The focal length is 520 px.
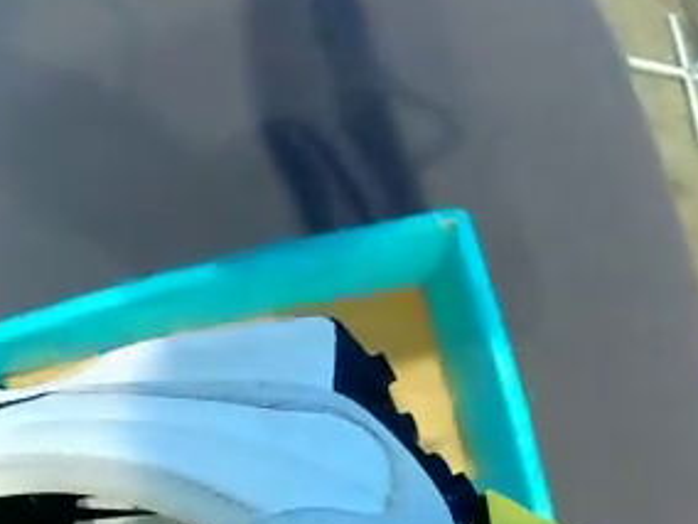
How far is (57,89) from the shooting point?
0.41 m

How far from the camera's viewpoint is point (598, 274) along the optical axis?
378 mm

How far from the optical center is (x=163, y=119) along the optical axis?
0.41 meters

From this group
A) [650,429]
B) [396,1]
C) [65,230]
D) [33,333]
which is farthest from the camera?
[396,1]

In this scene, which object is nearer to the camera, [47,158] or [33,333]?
[33,333]

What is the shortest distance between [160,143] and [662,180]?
0.43 metres

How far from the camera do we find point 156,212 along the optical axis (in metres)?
0.39

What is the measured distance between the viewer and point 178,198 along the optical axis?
39.2 cm

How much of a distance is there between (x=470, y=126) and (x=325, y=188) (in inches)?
4.97

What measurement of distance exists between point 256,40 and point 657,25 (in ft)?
4.79

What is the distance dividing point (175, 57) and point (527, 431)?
40.1cm

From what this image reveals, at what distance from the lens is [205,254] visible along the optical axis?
0.38 m

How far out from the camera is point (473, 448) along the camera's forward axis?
1.076 ft

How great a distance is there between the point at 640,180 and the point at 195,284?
0.36 m

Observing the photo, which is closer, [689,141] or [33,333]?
[33,333]

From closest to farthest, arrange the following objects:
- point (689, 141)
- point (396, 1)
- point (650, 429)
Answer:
point (650, 429) → point (396, 1) → point (689, 141)

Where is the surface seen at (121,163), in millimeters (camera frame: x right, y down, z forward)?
(-191, -82, 399)

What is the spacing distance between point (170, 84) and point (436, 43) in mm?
229

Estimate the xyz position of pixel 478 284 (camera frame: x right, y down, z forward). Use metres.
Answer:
(0.059, 0.010, 0.234)

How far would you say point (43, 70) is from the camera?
41.9 cm

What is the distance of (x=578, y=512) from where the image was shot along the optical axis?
0.34 m

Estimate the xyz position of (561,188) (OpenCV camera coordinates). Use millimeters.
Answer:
(169, -62, 392)
